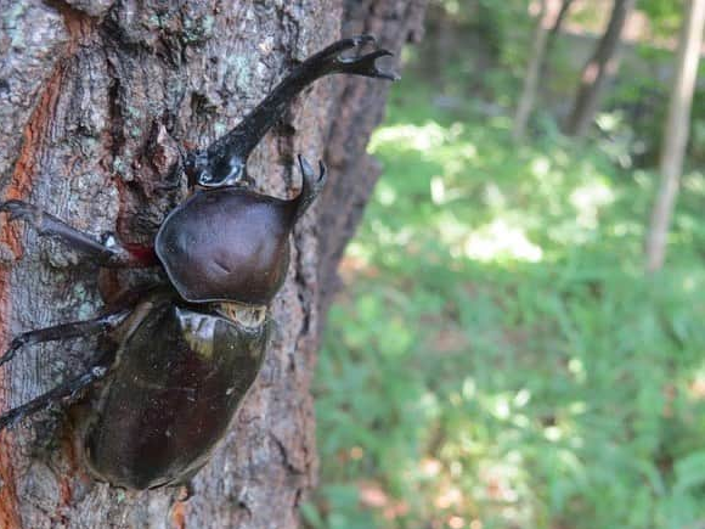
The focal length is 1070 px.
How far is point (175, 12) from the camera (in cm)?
14.2
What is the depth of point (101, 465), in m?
0.151
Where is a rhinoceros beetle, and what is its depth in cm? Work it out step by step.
Position in the image: (180, 313)
Endpoints: (85, 459), (362, 35)
Size in pixels = √((362 − 85)² + (459 − 35)²) = 506 px
Physical size ≈ 7.2 cm
Distance = focal length × physical size ÷ size in pixels = 1070 × 7.2 ÷ 506 = 15.2 cm
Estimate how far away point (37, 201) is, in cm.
14.2
